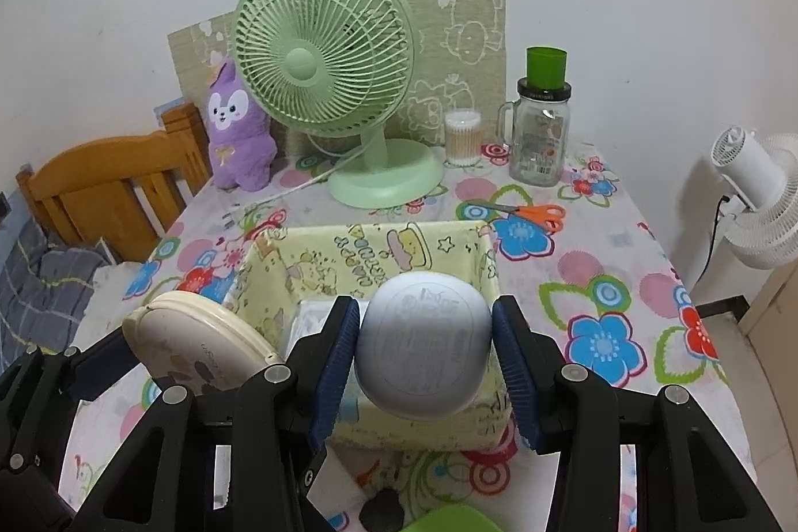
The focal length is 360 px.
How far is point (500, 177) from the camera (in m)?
0.51
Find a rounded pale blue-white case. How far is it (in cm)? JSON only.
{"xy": [424, 348], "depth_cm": 10.6}
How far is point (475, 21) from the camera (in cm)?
48.3
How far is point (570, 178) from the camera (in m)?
0.49
